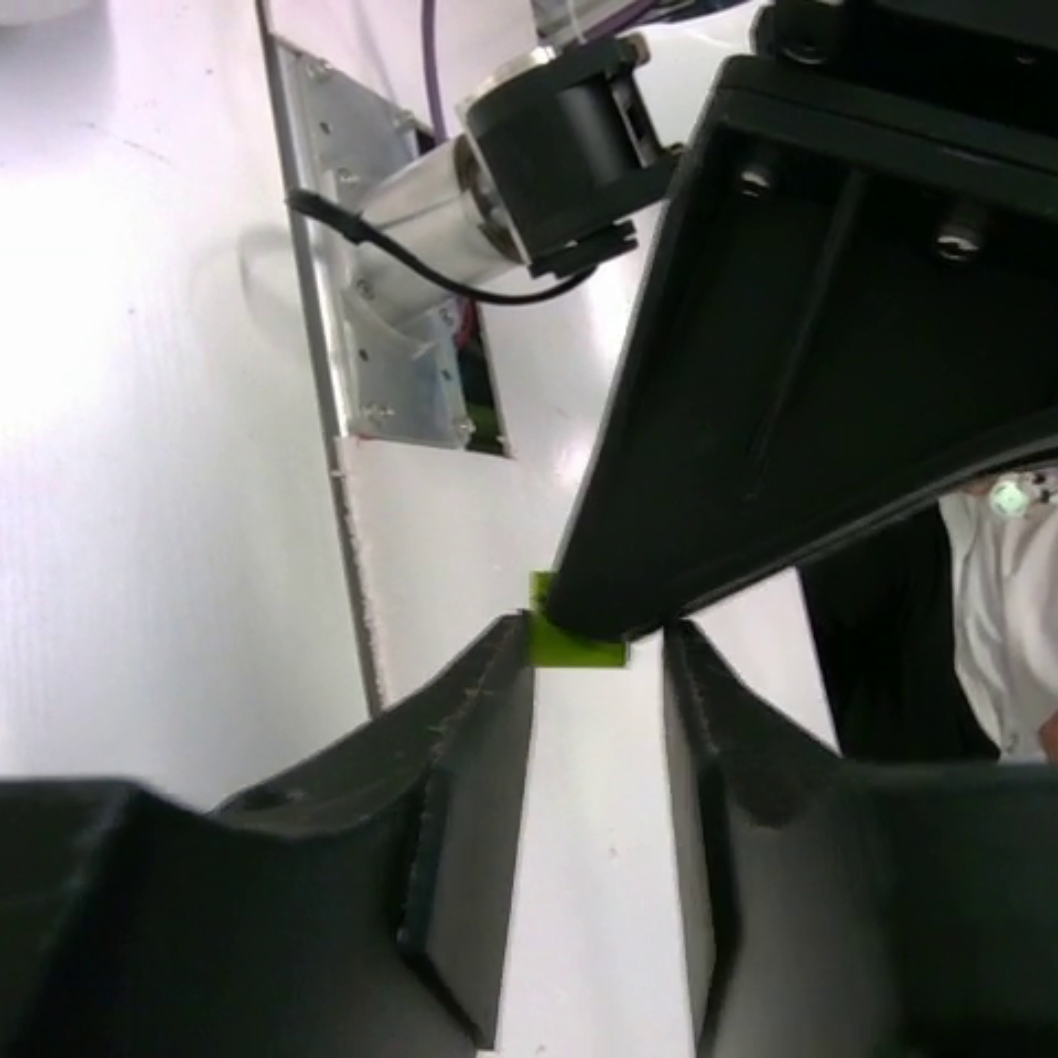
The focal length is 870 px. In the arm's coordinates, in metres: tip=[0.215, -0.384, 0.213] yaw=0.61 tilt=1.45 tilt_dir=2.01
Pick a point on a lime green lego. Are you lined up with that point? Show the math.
Lime green lego: pixel (560, 649)
Where the gripper would land, going straight down: (22, 786)
Gap right in the image ≈ -0.007 m (as if seen from straight overhead; perspective puts the point's pixel right of the landing spot)
Gap up in the image ≈ -0.003 m
Image right, in the arm's axes = (cos(yaw), sin(yaw)) = (cos(0.61), sin(0.61)) = (0.820, 0.573)
Image up, in the arm's axes = (-sin(yaw), cos(yaw)) = (-0.573, 0.820)
Move = gap right · image right + gap up · image up = -0.007 · (0.820, 0.573) + (-0.003) · (-0.573, 0.820) = (-0.004, -0.006) m
Goal = tip + move = (0.215, -0.384) + (-0.004, -0.006) = (0.211, -0.390) m
Length of the move = √((-0.004)² + (-0.006)²) = 0.007 m
Lined up (within 0.02 m)? 0.007 < 0.02, so yes
